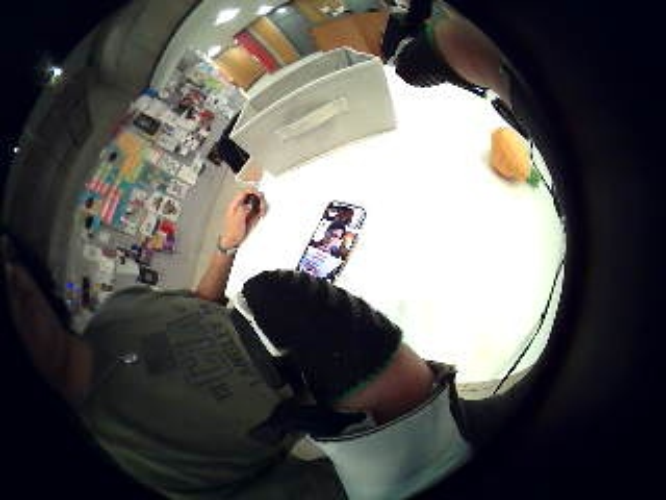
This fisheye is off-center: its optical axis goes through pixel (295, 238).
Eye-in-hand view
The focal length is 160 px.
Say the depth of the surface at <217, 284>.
381 mm
